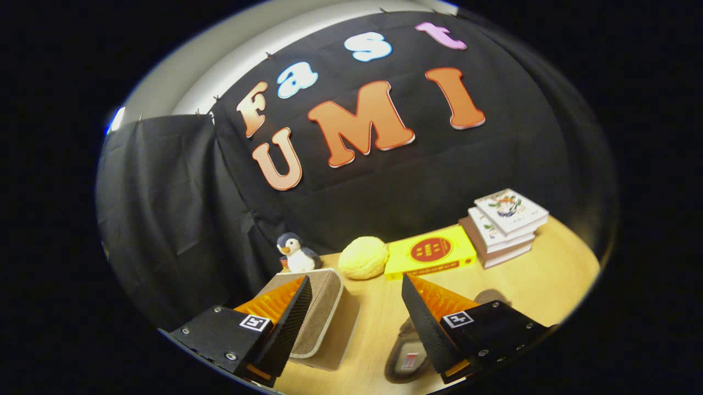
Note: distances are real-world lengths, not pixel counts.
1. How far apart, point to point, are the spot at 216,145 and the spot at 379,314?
Straight line: 1389 mm.
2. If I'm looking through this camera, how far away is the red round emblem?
Its depth is about 465 mm.
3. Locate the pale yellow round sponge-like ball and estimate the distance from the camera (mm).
363,257, 486 mm
